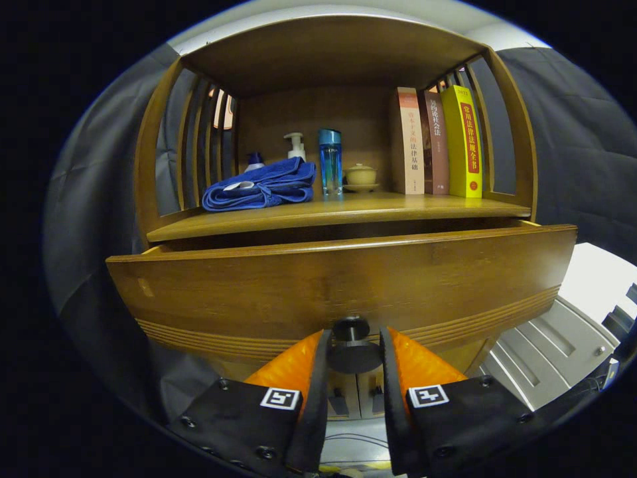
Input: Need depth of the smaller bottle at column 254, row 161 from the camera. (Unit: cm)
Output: 50.9
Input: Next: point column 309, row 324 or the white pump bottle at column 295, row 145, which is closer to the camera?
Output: point column 309, row 324
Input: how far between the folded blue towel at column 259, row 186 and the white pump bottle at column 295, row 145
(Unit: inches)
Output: 10.5
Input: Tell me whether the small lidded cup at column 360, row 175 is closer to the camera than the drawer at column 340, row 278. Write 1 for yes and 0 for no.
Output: 0
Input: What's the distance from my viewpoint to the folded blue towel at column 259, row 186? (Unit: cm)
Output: 30.6
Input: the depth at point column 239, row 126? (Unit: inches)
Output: 20.3
